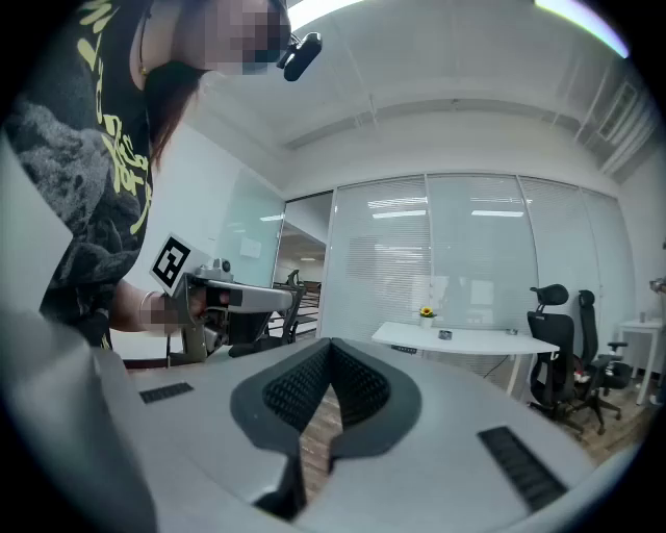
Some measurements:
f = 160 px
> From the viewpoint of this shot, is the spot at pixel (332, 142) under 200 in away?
yes
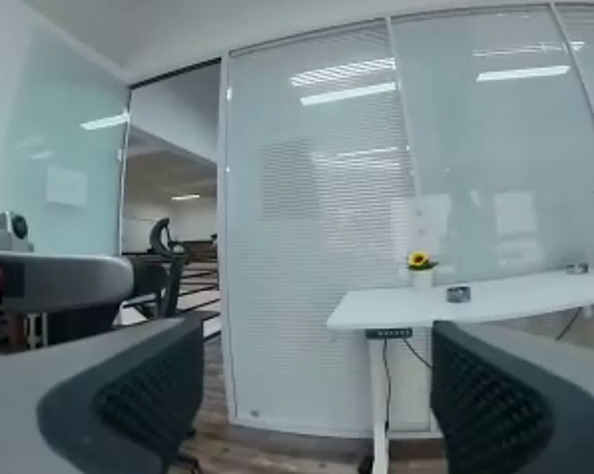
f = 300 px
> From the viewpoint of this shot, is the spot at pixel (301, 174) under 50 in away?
no
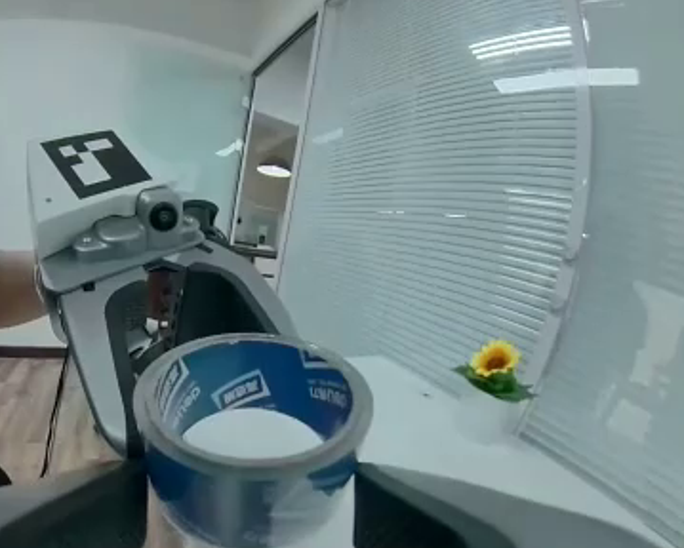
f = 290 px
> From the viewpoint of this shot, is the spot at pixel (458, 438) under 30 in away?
yes
